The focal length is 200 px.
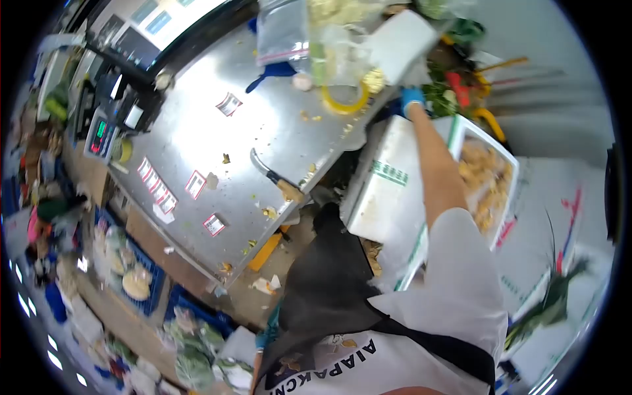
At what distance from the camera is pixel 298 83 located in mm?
431

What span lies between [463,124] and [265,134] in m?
0.523

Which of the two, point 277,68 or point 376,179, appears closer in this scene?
point 277,68

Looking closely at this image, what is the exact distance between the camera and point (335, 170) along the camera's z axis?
1255 millimetres

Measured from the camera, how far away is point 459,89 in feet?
3.495

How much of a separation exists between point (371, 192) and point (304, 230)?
83.7 cm

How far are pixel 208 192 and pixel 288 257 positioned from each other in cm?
104.5

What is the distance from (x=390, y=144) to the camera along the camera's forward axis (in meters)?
0.620

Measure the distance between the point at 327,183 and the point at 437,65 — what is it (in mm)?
1213

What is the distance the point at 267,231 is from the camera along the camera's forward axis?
53.2cm

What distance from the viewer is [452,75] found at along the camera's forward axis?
1030 millimetres

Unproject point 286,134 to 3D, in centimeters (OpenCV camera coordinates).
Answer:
(-6.4, -15.1, 48.8)

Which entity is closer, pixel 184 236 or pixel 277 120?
pixel 277 120

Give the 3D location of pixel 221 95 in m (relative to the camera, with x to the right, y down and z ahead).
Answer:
(-0.245, -0.273, 0.463)

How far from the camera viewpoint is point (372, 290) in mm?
482

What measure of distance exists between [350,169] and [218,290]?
1435mm

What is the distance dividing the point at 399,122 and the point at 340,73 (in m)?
0.313

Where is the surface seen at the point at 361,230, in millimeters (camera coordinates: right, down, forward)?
(171, 123, 685)

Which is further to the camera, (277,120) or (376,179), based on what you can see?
(376,179)

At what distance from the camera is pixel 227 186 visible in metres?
0.514

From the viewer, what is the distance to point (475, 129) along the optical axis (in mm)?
401
